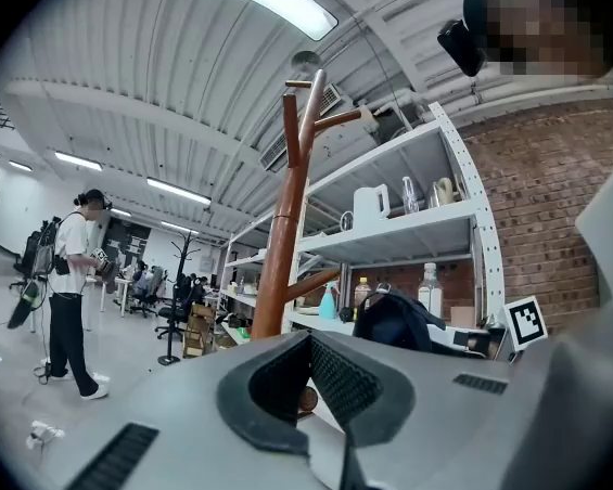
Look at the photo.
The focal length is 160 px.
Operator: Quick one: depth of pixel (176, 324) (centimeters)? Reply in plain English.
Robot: Along the camera's viewing axis, pixel (176, 324) is 233.3 centimeters out.
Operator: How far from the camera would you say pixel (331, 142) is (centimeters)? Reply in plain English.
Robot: Pixel (331, 142) has a depth from the camera of 146.9 centimeters.
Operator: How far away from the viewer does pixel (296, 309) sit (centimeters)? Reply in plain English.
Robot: The camera is separated from pixel (296, 309) by 93.2 centimeters.
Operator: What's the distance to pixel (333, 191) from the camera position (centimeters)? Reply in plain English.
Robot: The camera sees pixel (333, 191) at a depth of 111.1 centimeters.
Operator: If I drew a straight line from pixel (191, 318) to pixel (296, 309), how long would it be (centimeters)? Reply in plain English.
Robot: Pixel (296, 309) lies at a distance from pixel (191, 318) of about 214.3 centimeters.
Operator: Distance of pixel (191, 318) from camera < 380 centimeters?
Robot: Yep.
